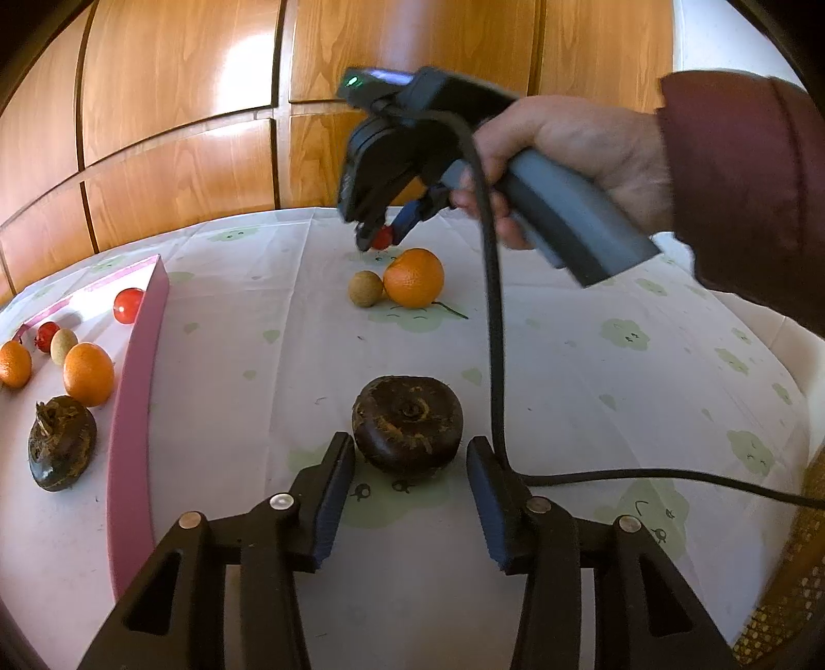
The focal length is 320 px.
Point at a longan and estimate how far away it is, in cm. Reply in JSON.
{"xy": [365, 288], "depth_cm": 20.0}
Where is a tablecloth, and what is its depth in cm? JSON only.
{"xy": [567, 361], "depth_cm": 18.2}
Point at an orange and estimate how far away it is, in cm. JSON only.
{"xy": [413, 279], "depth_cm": 19.2}
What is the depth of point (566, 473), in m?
0.119
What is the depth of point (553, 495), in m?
0.111
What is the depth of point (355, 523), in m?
0.098
